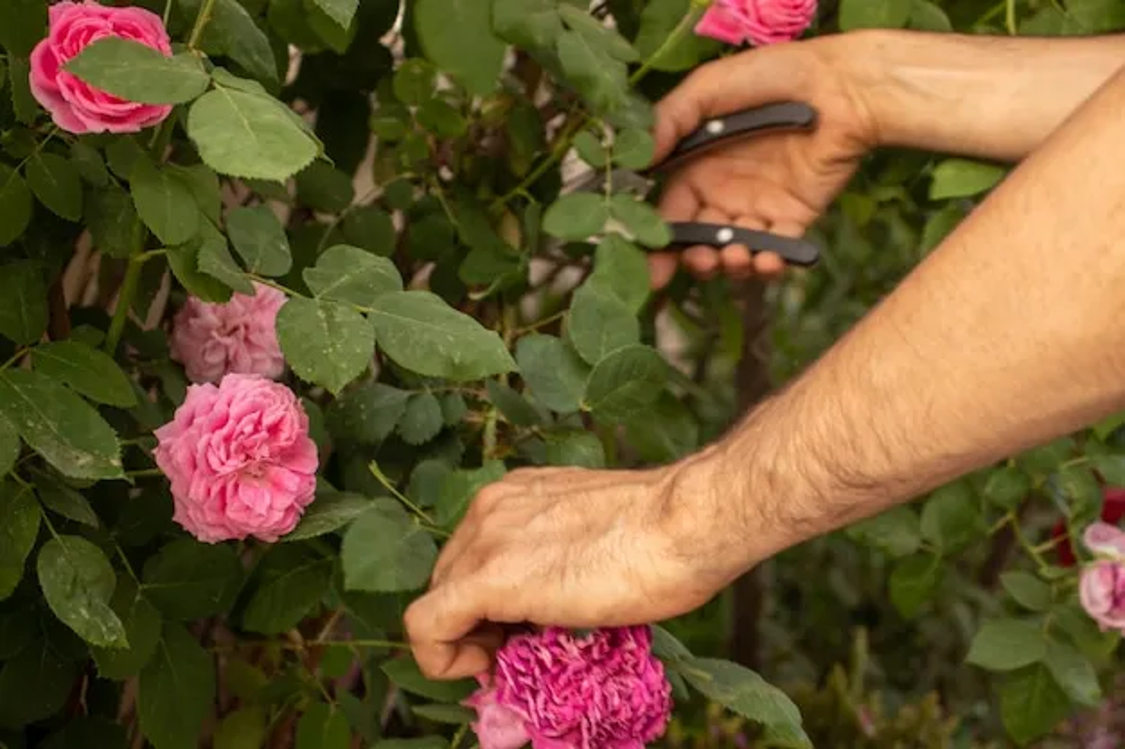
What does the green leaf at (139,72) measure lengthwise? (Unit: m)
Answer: around 0.060 m
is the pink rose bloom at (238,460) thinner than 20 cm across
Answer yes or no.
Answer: Yes.
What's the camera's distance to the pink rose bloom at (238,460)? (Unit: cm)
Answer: Depth: 95.1 cm.
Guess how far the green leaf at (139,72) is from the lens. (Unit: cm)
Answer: Depth: 86.5 cm.
